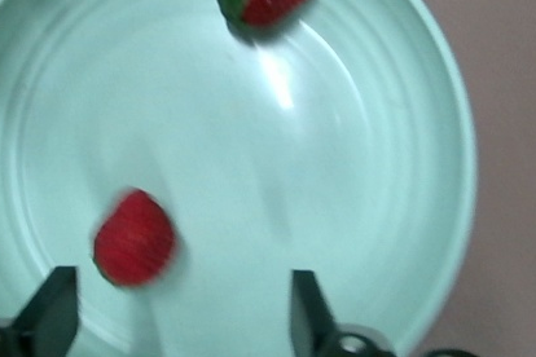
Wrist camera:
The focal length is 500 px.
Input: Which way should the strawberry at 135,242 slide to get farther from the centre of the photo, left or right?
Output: Left
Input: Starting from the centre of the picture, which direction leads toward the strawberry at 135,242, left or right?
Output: Left
